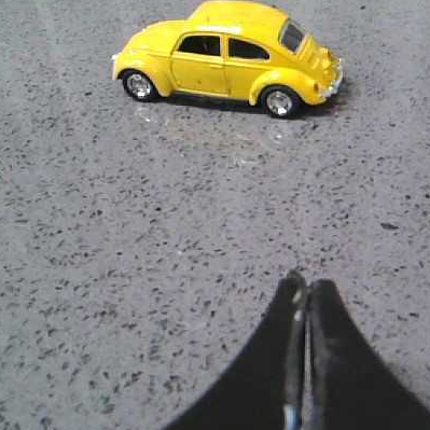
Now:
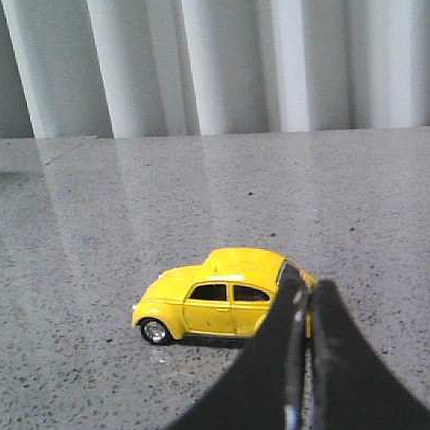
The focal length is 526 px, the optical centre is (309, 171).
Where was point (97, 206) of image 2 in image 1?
out of view
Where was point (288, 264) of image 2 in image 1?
[291, 25]
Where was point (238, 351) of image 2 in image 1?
[232, 114]
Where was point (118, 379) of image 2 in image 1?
[98, 130]
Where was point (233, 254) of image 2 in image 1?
[228, 6]
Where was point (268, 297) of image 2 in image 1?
[269, 56]
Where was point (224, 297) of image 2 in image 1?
[218, 52]
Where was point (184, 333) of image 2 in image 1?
[172, 90]
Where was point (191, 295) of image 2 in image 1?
[179, 47]
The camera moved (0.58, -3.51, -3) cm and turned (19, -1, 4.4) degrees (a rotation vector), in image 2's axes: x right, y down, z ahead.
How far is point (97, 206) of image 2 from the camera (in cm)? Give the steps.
Match in image 1: out of view, so can't triangulate
Depth ~ 48.4 cm
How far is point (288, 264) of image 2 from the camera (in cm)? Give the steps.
Match in image 1: (291, 25)
Lens distortion: small
Without the rotation = (291, 25) rotated by (-19, 1, -4.4) degrees = (297, 204)
Parallax in y = 204 - 264 = -60 px
Pixels from centre = 204 - 171 = 33 px
Depth = (focal length * move down - pixels from centre * move ahead) / parallax = (526 * (-3.51) - 33 * (-3)) / (-60) = (-1846.26 - (-99)) / (-60) = -1747.26 / (-60) = 29.1 cm
